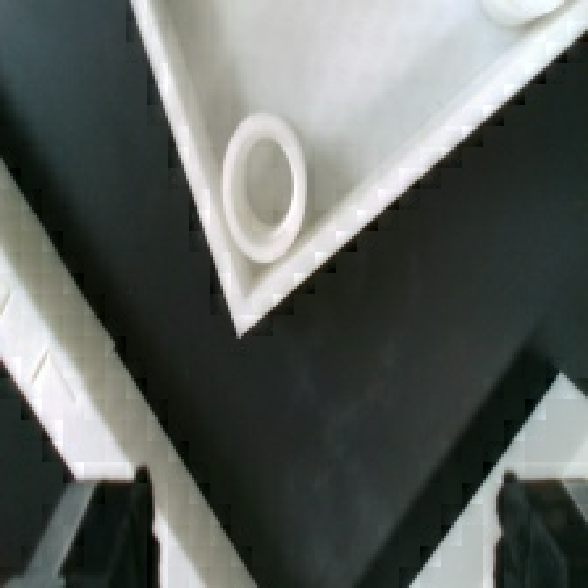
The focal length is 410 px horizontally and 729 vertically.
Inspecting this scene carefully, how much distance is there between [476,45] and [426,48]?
21mm

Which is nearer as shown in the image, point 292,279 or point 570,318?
point 292,279

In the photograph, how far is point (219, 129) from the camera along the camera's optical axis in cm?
18.4

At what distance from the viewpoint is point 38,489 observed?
206mm

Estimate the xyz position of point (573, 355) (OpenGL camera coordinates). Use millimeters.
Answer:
(127, -17, -192)

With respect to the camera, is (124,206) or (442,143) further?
(124,206)

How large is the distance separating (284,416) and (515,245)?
114 millimetres

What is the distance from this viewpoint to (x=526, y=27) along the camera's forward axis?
0.17 metres

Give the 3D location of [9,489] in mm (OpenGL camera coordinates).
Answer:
(-144, -56, -206)

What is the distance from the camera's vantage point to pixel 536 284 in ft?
0.62

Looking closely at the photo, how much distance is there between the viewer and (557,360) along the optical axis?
0.632ft

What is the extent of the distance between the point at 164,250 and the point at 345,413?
95mm

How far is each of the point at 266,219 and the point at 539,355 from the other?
131 millimetres

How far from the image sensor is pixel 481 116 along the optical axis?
0.502ft

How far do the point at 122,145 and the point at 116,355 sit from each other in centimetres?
5.5

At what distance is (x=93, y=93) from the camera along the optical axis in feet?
0.60

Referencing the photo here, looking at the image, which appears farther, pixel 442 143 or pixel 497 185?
pixel 497 185

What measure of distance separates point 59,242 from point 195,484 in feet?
0.29

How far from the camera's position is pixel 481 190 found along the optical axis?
185 millimetres

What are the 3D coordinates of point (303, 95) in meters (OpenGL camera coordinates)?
(0.002, 0.048, -0.182)

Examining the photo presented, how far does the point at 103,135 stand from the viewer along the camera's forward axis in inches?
7.26
